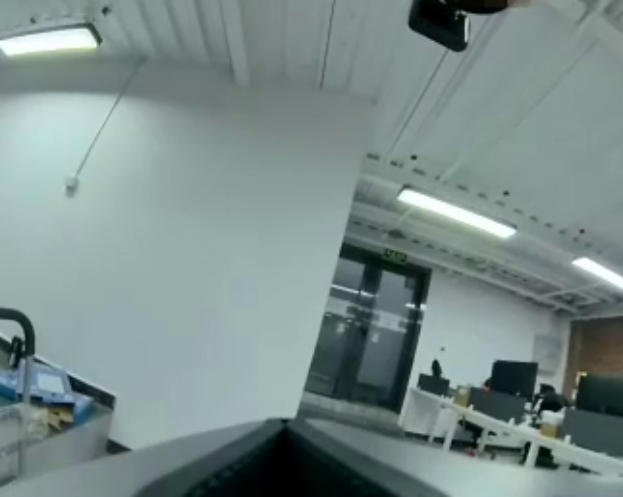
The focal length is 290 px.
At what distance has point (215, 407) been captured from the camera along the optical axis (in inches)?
56.84

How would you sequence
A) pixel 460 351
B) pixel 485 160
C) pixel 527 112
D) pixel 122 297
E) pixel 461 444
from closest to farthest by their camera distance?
1. pixel 122 297
2. pixel 527 112
3. pixel 485 160
4. pixel 461 444
5. pixel 460 351

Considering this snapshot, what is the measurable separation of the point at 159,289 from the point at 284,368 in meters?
0.88

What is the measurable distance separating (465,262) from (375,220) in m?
1.72

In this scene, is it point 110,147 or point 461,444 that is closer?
point 110,147

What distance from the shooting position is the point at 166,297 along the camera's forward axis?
1569 millimetres

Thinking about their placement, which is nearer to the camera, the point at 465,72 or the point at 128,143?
the point at 465,72

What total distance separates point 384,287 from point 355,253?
2.328ft

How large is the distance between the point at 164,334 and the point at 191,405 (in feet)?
1.46

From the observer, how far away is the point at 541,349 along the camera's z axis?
14.194ft

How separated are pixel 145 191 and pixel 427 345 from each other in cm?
416.3

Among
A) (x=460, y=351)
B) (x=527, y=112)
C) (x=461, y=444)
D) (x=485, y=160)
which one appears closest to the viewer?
(x=527, y=112)

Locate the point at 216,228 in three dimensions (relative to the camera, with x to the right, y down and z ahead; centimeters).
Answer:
(-57.2, -12.9, 171.6)

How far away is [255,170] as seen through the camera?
1849mm

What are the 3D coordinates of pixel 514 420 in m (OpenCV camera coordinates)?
(1.768, 1.426, 1.981)

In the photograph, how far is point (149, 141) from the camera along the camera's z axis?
183.1cm

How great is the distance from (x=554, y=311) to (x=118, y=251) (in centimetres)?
656.7

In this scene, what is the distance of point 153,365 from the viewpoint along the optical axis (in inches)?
57.36

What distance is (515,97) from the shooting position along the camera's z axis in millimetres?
1650

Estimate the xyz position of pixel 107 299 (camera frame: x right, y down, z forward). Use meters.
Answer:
(-1.244, 0.292, 1.517)

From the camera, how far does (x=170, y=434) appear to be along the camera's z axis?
1362 millimetres

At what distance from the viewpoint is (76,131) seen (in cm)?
180.3

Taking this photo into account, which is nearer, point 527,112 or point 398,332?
point 527,112
